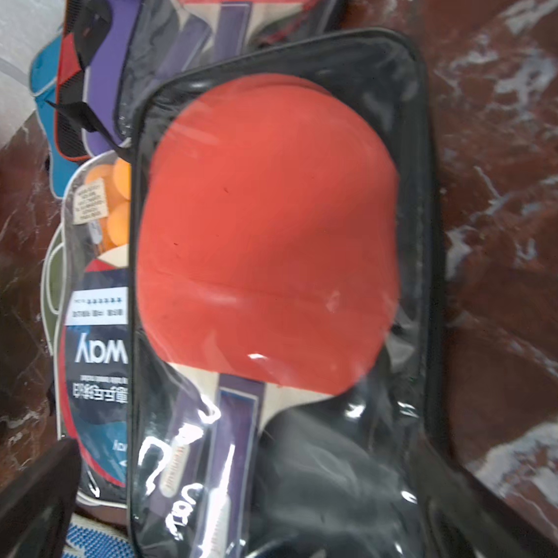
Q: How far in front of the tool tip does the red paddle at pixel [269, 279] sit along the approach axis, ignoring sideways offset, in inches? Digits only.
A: 3.7
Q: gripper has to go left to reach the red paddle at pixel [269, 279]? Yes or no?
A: No
